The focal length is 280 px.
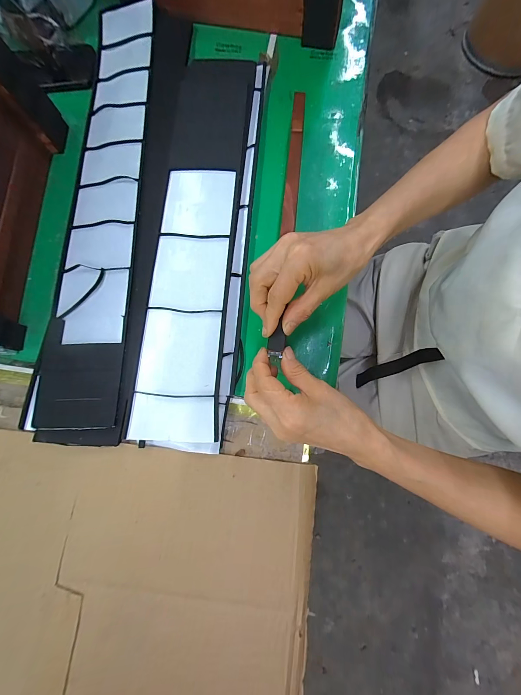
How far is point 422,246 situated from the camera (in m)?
0.436

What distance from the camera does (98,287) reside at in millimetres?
365

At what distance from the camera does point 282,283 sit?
234mm

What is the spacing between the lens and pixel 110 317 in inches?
13.87

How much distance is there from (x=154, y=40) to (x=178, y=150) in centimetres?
21.8

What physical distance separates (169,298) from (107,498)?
0.756 ft

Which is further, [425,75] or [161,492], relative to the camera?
[425,75]

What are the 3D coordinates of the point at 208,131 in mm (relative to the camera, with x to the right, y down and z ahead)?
(-70, -300, 396)

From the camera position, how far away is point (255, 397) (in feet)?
0.827

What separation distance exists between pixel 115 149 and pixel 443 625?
1393mm

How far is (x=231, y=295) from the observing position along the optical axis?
0.359m

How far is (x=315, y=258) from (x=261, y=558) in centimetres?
30.1

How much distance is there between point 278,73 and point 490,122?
1.116 feet

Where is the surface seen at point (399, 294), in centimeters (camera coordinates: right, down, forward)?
(21.9, -8.3, 43.2)

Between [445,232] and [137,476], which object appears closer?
[137,476]

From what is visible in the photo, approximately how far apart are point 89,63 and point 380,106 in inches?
47.73

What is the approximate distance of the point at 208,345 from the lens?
1.098 feet

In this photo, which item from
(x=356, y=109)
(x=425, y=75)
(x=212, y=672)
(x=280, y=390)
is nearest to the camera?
(x=280, y=390)

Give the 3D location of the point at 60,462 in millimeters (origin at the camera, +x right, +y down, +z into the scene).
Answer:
(-219, 127, 327)

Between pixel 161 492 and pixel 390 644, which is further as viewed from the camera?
pixel 390 644

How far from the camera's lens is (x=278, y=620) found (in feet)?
0.918

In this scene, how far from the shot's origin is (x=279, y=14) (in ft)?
1.398

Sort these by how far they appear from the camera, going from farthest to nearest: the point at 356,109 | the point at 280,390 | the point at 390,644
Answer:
the point at 390,644
the point at 356,109
the point at 280,390
